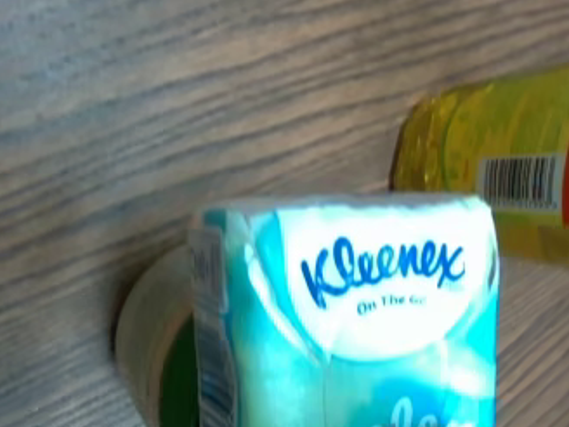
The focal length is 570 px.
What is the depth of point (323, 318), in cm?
8.4
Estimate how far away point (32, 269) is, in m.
0.169
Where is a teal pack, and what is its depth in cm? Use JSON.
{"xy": [346, 283], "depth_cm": 8.5}
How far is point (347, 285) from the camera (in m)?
0.085
